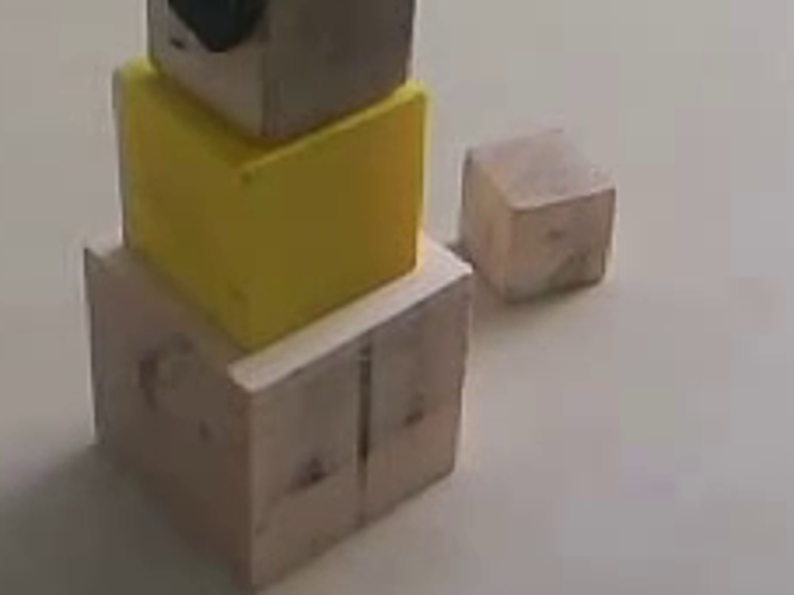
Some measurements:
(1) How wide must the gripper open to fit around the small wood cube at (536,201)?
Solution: 52 mm
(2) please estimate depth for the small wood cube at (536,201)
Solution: 570 mm
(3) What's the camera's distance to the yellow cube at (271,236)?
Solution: 433 mm
